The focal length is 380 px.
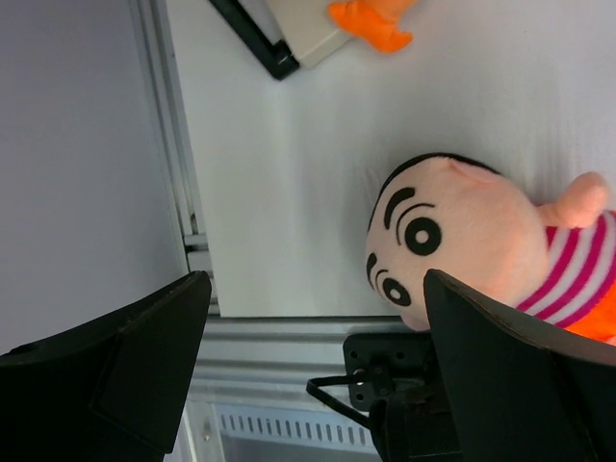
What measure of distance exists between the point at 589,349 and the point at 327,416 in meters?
0.329

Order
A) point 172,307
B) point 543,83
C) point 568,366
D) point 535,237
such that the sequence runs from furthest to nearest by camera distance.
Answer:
point 543,83 > point 535,237 > point 172,307 > point 568,366

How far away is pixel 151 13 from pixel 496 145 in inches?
13.80

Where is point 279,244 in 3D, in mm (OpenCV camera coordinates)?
(-31, 12, 348)

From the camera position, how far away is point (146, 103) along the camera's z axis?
15.92 inches

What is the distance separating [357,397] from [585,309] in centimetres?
20.3

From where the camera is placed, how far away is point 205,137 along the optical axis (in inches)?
13.92

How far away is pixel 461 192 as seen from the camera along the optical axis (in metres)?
0.206

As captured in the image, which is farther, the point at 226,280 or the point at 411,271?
the point at 226,280

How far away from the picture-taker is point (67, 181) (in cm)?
32.8

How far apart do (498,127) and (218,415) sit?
1.260 ft

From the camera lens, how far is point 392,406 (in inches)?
8.36

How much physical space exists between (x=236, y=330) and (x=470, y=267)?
25.3cm

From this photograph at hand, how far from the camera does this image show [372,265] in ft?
0.812

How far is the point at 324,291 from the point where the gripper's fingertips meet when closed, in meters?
0.195

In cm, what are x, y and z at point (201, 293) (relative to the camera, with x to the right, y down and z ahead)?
(-4.2, 2.3, 14.1)

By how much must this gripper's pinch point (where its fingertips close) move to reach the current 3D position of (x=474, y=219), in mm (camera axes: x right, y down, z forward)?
(86, -25, 53)

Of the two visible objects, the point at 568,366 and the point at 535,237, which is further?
the point at 535,237

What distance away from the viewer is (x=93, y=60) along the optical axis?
358mm

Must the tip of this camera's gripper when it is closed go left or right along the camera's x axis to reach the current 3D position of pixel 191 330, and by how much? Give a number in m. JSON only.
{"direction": "left", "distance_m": 0.043}

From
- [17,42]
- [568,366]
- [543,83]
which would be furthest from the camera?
[17,42]

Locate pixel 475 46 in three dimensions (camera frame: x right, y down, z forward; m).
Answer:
(0.117, -0.133, 0.267)

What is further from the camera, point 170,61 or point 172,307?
point 170,61

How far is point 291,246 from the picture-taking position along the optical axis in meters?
0.344

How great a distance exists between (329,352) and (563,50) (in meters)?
0.298

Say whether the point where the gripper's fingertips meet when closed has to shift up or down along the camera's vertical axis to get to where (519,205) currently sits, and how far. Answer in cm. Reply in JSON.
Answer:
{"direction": "up", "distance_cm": 3.4}

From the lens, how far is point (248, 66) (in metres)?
0.326
